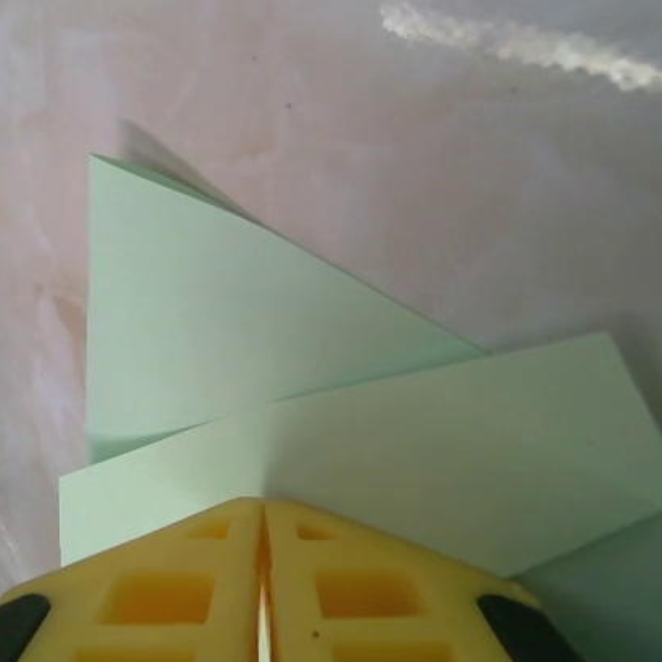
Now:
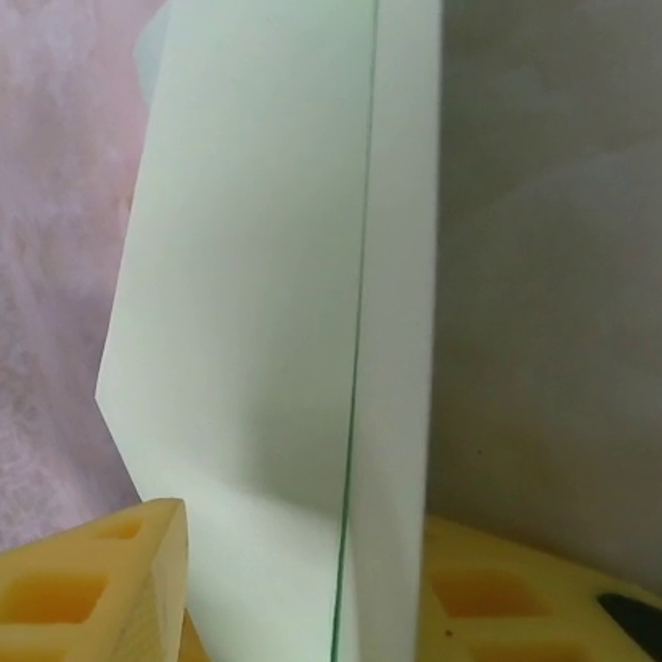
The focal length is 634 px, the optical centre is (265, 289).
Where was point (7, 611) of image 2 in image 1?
on the gripper
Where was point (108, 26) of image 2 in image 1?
[64, 105]
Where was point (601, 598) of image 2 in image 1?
on the gripper
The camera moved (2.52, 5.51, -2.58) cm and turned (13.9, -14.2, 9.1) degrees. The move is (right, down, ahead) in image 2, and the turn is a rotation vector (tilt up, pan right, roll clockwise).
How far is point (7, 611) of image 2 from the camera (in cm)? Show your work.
In image 1: it moves with the camera, so can't triangulate
Depth ≈ 6.6 cm
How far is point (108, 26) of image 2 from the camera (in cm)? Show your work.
In image 1: (64, 105)
Lens distortion: small
Without the rotation = (64, 105) rotated by (-13.9, 14.2, -9.1) degrees = (219, 288)
Parallax in y = 288 - 26 = 262 px
Pixels from centre = 288 - 289 = -1 px
Depth = (focal length × move down - pixels from centre × move ahead) / parallax = (634 × 5.51 - (-1) × (-2.58)) / 262 = (3493.34 - 2.58) / 262 = 3490.76 / 262 = 13.3 cm
